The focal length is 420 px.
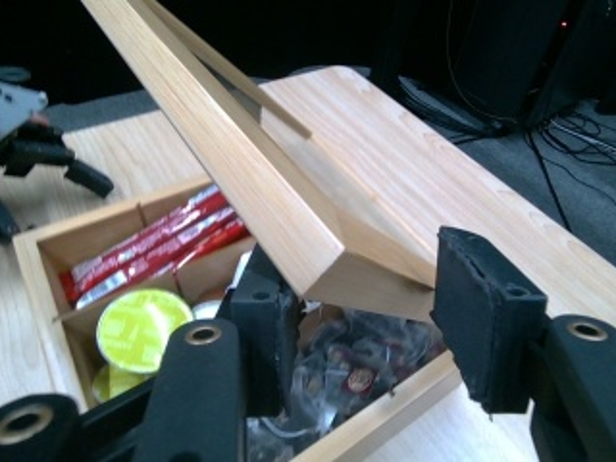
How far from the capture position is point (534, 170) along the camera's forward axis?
1542 millimetres

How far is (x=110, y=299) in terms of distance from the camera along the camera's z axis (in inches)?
10.20

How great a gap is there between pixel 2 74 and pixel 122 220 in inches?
5.68

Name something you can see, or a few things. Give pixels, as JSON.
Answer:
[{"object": "lid", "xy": [243, 162]}]

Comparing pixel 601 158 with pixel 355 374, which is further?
pixel 601 158

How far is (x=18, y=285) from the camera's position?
13.71 inches

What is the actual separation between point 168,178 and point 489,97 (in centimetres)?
145.3

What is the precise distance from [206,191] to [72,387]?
160mm

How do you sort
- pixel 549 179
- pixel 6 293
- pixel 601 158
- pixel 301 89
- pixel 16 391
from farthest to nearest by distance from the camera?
1. pixel 601 158
2. pixel 549 179
3. pixel 301 89
4. pixel 6 293
5. pixel 16 391

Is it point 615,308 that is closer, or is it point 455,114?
point 615,308

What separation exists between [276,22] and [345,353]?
4.587 ft

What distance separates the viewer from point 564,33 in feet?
4.376

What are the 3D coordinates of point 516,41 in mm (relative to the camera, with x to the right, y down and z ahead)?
(705, -641, 1365)

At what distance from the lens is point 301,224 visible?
0.078 metres

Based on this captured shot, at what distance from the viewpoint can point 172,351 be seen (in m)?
0.064

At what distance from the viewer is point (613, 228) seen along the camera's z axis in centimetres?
135.9

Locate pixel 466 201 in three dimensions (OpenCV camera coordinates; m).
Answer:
(0.173, -0.032, 0.445)

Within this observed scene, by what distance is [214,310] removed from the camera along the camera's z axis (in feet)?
0.894
